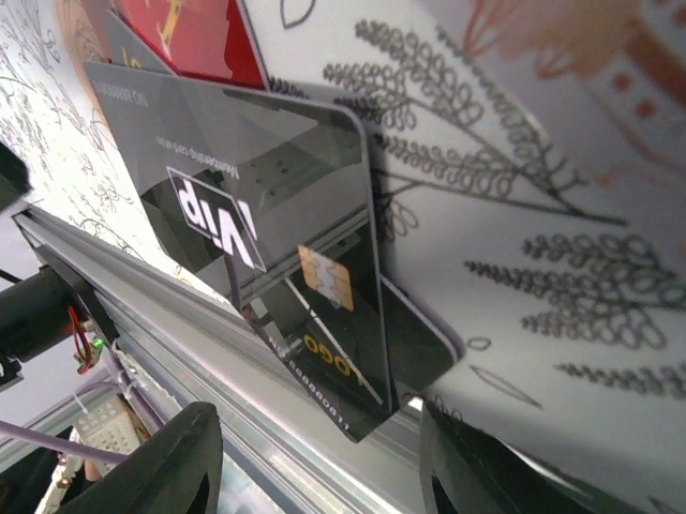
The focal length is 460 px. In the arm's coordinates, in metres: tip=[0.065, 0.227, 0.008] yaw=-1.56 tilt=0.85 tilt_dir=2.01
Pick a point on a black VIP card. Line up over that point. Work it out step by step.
Black VIP card: pixel (247, 161)
Spot straight below the gripper: (337, 414)
Error right in the image ≈ -0.019 m
Error up in the image ≈ 0.053 m
Image right, in the arm's axes = (cos(yaw), sin(yaw)) = (cos(-1.56), sin(-1.56)) = (0.011, -1.000)
Image up, in the arm's axes = (-sin(yaw), cos(yaw)) = (1.000, 0.011)
Move = error right × image right + error up × image up = -0.019 × (0.011, -1.000) + 0.053 × (1.000, 0.011) = (0.053, 0.020) m
Goal = tip + move = (0.065, 0.227) + (0.053, 0.020) = (0.118, 0.247) m
Distance to move = √(0.053² + 0.020²) = 0.057 m
Lined up already (within 0.02 m)? 0.057 ≥ 0.02, so no
